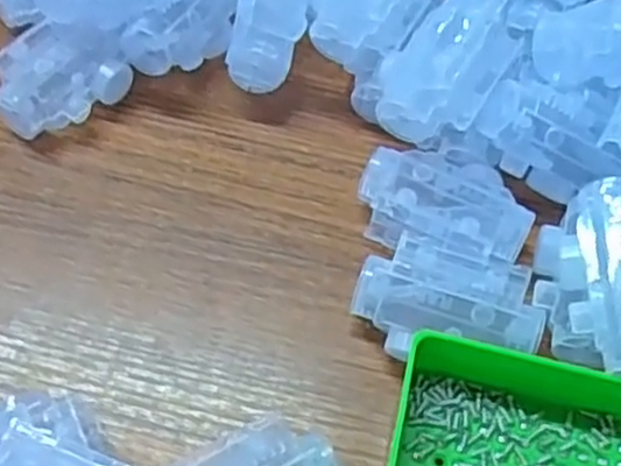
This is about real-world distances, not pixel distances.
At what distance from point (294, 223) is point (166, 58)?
3.58 inches

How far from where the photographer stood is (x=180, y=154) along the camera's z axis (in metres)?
0.360

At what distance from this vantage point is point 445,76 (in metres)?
0.307

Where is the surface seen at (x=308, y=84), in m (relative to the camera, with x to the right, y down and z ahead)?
(-0.001, -0.070, 0.381)

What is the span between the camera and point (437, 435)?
0.283 meters

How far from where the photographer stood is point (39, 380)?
303 millimetres

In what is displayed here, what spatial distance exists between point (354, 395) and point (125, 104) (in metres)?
0.175

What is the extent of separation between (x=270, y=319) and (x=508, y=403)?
95mm

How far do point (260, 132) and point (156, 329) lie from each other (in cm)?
10.5

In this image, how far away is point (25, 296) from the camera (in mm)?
324

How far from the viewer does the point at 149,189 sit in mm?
351

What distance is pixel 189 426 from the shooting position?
29.4 cm

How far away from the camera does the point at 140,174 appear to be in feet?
1.164

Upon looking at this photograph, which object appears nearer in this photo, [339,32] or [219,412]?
[219,412]

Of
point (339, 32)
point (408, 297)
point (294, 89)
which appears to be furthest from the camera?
point (294, 89)

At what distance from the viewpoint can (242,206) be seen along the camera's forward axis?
0.345 metres

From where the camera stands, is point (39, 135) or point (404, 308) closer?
point (404, 308)

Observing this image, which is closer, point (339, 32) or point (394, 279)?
point (394, 279)

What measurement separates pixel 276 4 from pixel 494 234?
0.469 feet

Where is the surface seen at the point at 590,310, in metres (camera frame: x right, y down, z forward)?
(0.095, 0.026, 0.274)

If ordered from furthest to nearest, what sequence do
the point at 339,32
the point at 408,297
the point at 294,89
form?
1. the point at 294,89
2. the point at 339,32
3. the point at 408,297

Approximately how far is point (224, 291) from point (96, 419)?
6.9 centimetres

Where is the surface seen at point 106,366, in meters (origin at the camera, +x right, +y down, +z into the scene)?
(-0.077, 0.051, 0.306)
